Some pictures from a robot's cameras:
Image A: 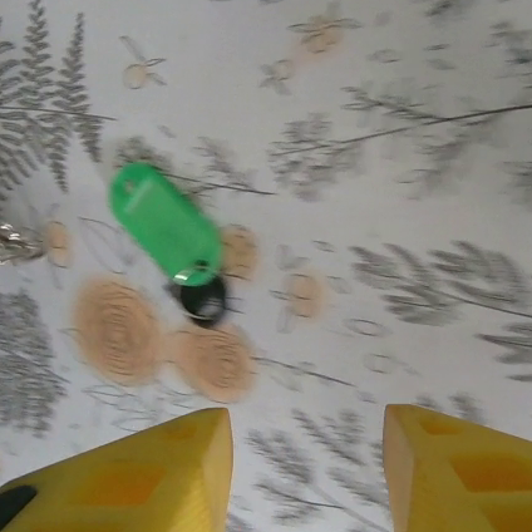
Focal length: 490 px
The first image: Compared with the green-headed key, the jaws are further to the right in the image.
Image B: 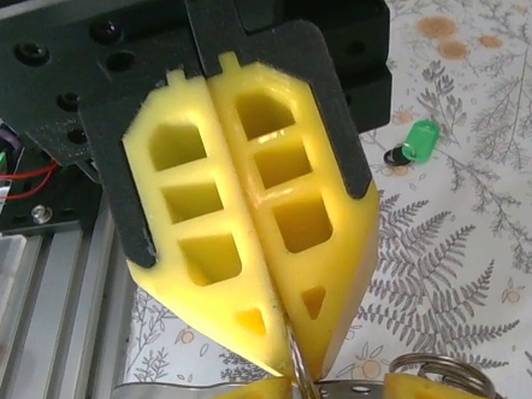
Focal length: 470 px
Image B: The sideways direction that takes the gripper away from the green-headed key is left.
